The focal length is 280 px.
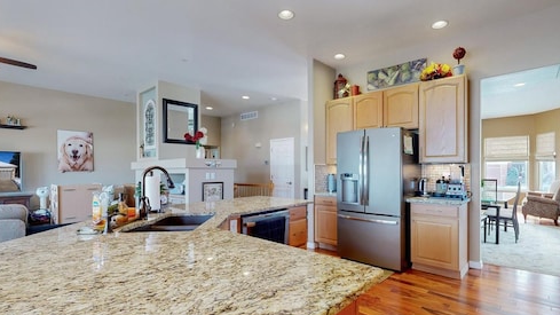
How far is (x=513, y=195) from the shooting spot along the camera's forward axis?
6.60 m

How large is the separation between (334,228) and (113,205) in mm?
2829

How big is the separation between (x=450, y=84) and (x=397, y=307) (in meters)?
2.44

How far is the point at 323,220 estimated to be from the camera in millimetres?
4034

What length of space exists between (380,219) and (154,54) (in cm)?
375

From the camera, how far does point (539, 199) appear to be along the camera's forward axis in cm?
525

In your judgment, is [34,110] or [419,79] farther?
[34,110]

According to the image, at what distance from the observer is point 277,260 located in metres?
1.03

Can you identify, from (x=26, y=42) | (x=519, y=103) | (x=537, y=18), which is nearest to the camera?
(x=537, y=18)

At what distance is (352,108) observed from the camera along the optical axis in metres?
3.93

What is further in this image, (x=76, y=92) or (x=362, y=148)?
(x=76, y=92)

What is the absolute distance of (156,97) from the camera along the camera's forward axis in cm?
544

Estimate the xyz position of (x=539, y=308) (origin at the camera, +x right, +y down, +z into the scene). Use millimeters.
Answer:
(2192, 1273, 2138)

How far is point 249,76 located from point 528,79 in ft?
15.0

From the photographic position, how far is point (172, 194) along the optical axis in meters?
5.16

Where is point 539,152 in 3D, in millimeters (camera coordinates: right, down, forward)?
(6604, -115, 6609)

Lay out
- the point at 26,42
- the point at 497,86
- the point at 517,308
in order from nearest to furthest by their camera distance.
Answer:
the point at 517,308 → the point at 26,42 → the point at 497,86

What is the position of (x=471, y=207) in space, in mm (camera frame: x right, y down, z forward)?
(2250, 592, 3102)

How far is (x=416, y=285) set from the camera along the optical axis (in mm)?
2709

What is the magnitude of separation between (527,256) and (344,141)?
9.38ft

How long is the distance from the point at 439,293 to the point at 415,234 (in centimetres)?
72

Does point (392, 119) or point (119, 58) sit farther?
point (119, 58)

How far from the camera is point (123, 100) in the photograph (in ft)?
22.6
